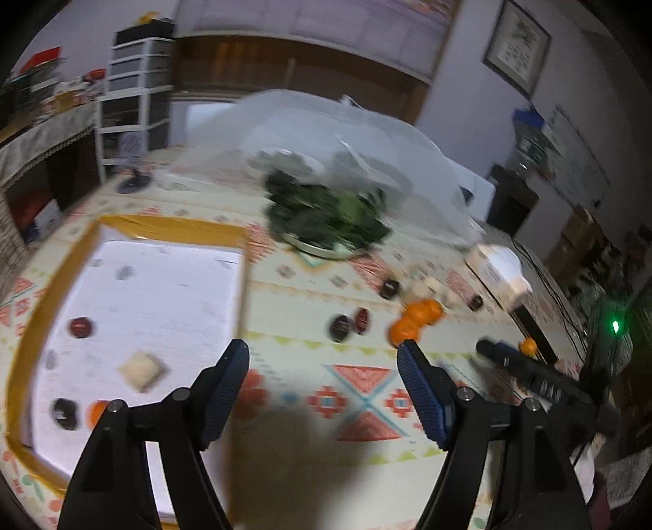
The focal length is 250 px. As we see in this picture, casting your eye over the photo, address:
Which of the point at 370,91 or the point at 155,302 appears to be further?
the point at 370,91

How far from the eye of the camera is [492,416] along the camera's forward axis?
61 mm

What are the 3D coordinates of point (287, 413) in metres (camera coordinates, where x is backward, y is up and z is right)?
(-0.196, -0.120, -0.032)

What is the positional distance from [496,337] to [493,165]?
1.637 metres

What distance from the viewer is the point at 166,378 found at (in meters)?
0.178

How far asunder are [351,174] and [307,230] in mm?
199

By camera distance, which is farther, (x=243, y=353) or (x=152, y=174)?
(x=152, y=174)

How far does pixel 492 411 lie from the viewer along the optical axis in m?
0.063

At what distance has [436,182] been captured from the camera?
0.486 m

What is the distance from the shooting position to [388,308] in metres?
0.325

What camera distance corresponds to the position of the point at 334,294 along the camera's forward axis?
0.316 meters

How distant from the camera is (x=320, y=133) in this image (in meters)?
0.500

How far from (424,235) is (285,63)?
134.3cm

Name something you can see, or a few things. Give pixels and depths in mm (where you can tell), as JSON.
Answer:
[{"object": "orange", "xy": [98, 412]}, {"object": "clear mesh dome", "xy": [367, 135]}, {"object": "pale block", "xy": [143, 369], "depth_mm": 154}, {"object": "white carton", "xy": [499, 271], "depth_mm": 404}, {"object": "dark red fruit", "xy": [82, 327]}, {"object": "white tray", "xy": [61, 269]}]

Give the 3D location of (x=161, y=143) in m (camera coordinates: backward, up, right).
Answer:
(-1.111, 0.792, -0.969)

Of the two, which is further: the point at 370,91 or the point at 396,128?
the point at 370,91

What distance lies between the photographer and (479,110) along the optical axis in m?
1.098

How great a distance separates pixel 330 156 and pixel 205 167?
0.277m
